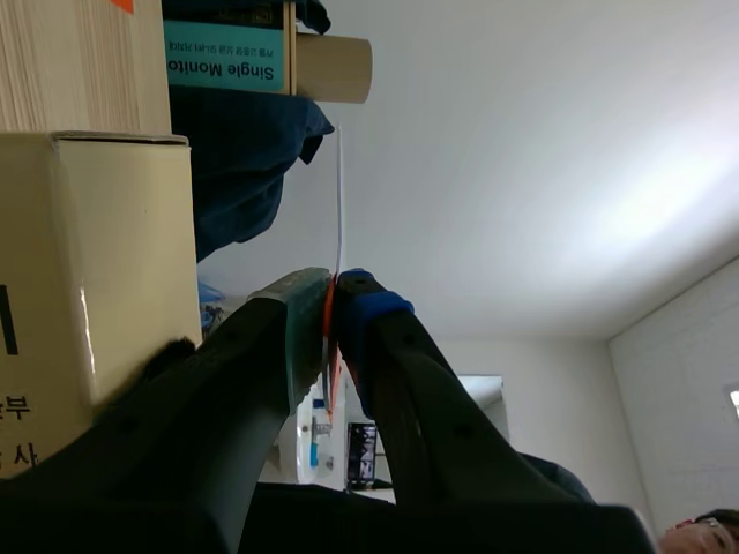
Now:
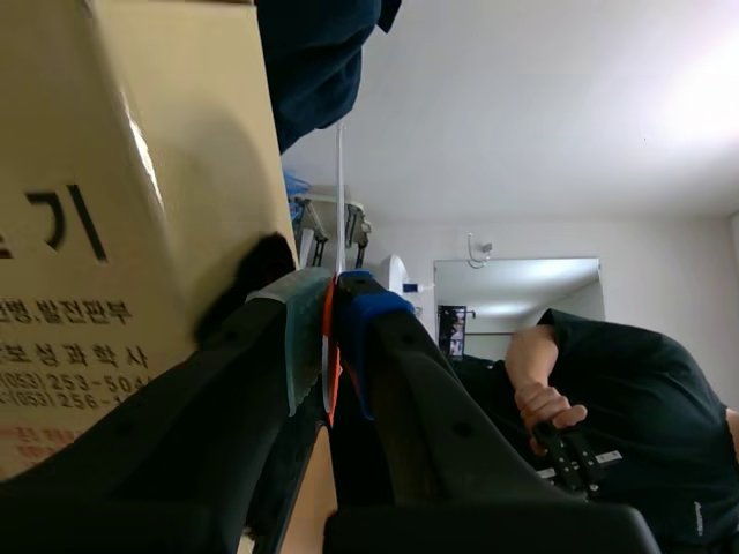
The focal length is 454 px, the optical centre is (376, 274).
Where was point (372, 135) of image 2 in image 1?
[289, 250]
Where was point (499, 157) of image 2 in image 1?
[409, 278]
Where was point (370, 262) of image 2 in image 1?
hidden
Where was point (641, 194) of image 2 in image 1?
[534, 318]
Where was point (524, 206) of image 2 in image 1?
[432, 324]
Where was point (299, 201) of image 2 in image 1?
[210, 309]
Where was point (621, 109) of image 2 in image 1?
[512, 243]
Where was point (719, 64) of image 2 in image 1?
[584, 214]
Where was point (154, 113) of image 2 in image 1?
[90, 230]
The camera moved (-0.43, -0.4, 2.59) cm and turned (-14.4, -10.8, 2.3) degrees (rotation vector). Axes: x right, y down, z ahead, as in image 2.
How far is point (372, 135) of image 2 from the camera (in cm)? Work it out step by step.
Same point in image 1: (289, 250)
Lens distortion: small
Without the rotation = (289, 250) rotated by (14.4, 10.8, -2.3) degrees = (371, 135)
Parallax in x = 371 − 372 = -1 px, too small to triangulate
Depth by eye ≈ 172.9 cm
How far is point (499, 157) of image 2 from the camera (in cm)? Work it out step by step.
Same point in image 1: (409, 278)
Lens distortion: small
Without the rotation = (409, 278) rotated by (14.4, 10.8, -2.3) degrees = (498, 156)
Parallax in x = 498 − 499 = -1 px, too small to triangulate
Depth by eye ≈ 185.9 cm
